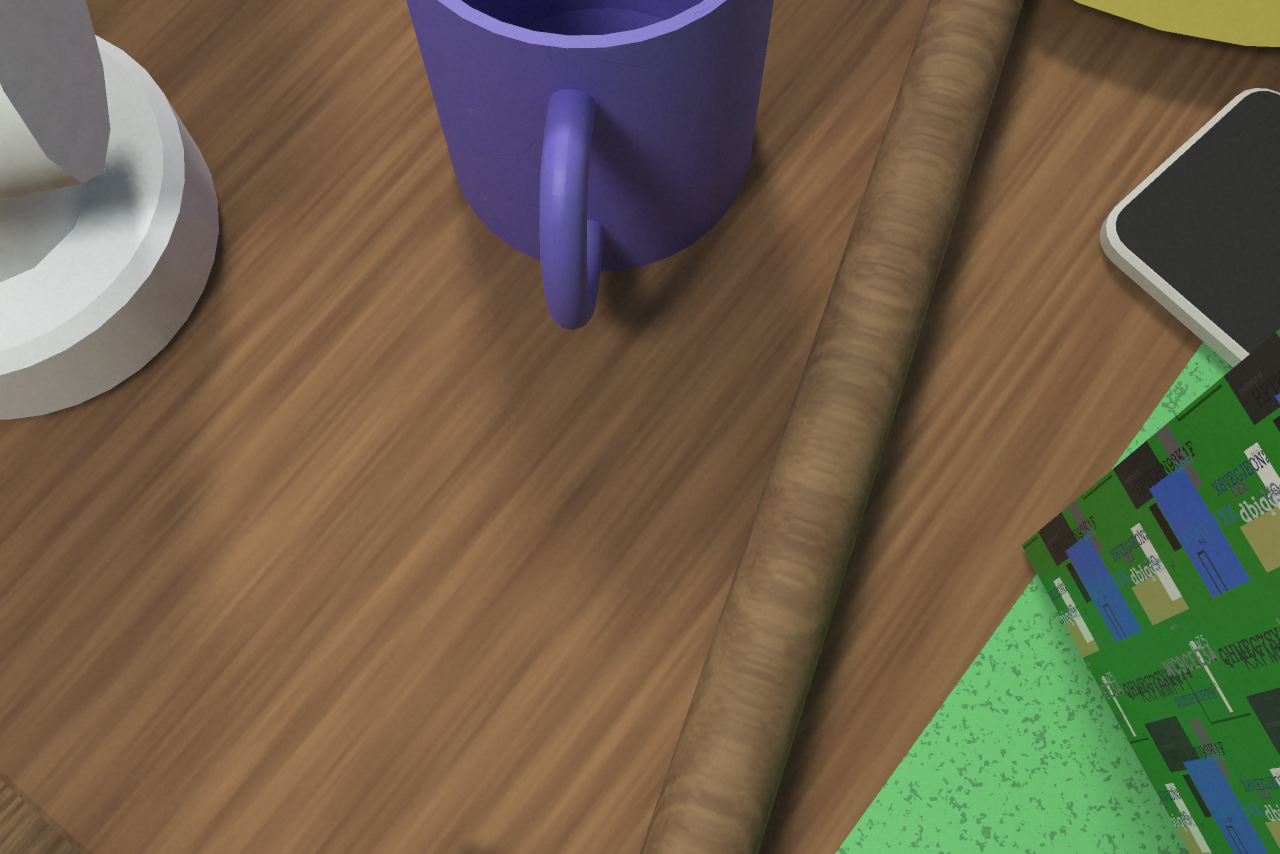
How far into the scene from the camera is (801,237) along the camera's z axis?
0.349 metres

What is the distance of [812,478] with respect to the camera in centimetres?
29.9

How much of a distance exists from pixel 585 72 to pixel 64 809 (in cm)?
21.1

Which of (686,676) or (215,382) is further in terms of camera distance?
(215,382)

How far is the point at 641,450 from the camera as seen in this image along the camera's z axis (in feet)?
1.079

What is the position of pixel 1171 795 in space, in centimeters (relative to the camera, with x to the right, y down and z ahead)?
(12.3, 8.5, 29.1)

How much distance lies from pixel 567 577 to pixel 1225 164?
0.211 meters

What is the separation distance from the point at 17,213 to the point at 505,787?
17.6 centimetres

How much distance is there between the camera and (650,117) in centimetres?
27.8

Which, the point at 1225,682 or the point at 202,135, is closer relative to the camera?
the point at 1225,682

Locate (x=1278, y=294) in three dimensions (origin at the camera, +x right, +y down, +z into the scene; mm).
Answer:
(168, -35, 332)

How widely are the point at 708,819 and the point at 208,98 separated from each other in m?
0.244

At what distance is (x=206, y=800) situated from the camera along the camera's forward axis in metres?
0.301

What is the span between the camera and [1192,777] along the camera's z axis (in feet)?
0.909

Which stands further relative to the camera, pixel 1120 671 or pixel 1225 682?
pixel 1120 671

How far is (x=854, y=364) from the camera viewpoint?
0.308m

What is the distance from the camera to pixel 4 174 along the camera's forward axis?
253mm
